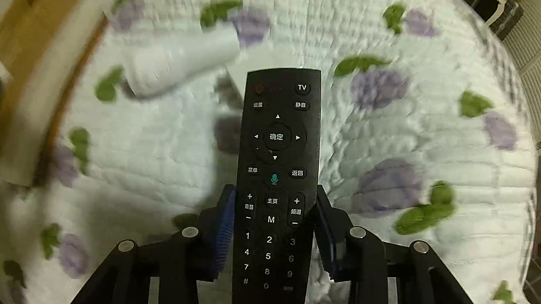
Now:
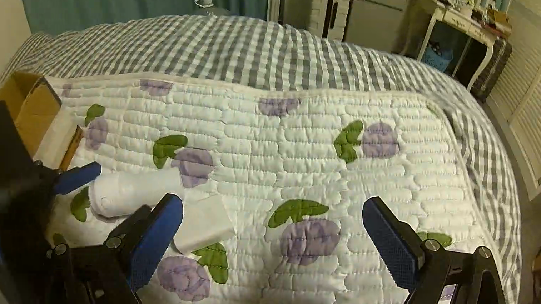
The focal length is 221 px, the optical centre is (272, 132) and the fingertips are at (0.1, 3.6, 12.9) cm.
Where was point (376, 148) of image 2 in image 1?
[419, 28]
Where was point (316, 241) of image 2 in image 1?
[387, 87]
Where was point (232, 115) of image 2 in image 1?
out of view
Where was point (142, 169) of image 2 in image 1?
[188, 37]
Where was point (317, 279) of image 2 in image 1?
[396, 121]
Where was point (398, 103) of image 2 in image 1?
out of view
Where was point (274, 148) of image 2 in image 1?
[330, 13]
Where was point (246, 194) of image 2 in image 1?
[304, 53]
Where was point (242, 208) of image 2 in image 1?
[302, 64]
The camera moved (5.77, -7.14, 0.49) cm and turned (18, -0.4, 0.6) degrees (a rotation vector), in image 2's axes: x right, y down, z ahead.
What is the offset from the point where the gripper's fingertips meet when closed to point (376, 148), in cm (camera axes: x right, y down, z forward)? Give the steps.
Match in image 1: (419, 28)
Lens distortion: too large to triangulate
Depth ~ 20.5 cm
Right of the camera ~ 10.5 cm
Down from the camera ~ 1.6 cm
From the fingertips = (right, down, depth) - fingertips = (10.5, 1.6, 20.5) - (0.1, 3.6, 12.9) = (10.4, -2.0, 7.6) cm
Between the fingers? no
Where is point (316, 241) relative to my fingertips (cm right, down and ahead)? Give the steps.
Match in image 1: (387, 87)
Lens distortion: too large to triangulate
Depth ~ 15.4 cm
Right of the camera ~ 3.4 cm
Down from the camera ~ 8.4 cm
From the fingertips = (right, down, depth) - fingertips = (3.4, 8.4, 15.4) - (0.1, 3.6, 12.9) = (3.3, 4.8, 2.5) cm
Between the fingers? no
